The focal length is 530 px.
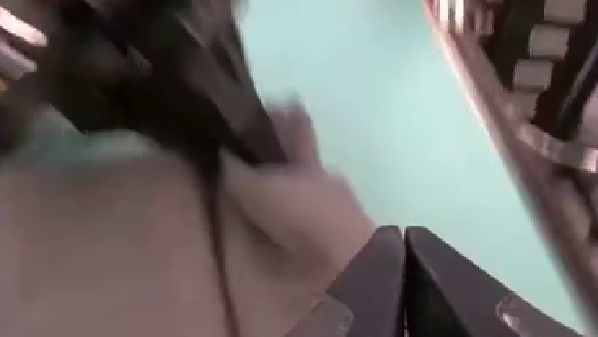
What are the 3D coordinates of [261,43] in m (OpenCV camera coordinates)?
(-0.023, -0.079, 0.337)

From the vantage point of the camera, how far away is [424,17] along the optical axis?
0.389 m

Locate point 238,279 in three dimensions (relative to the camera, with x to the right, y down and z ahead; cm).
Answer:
(-2.3, 4.3, 20.9)

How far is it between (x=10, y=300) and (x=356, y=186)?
14.7 centimetres

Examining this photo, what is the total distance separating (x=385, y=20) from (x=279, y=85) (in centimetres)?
11.7

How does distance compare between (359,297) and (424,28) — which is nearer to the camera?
(359,297)

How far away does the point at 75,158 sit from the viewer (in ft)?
0.820

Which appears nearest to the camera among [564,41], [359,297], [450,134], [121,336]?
[359,297]

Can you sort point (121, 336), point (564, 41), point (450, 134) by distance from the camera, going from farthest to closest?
point (564, 41), point (450, 134), point (121, 336)

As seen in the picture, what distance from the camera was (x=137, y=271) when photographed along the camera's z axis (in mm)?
211

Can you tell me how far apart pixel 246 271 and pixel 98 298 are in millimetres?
54

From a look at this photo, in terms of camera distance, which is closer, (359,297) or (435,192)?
(359,297)

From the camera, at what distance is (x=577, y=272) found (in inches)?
8.91

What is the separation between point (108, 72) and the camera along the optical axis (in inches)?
7.60

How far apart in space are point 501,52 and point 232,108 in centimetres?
43.2

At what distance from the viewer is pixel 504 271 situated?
224 mm

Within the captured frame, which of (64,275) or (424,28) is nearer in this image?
(64,275)

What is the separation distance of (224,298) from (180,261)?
0.025 meters

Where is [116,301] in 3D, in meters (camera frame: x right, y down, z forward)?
(-0.066, 0.049, 0.202)

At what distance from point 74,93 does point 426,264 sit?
0.155 meters

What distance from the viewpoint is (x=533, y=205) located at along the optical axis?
255 millimetres

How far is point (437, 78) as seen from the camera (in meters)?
0.330

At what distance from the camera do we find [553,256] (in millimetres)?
231
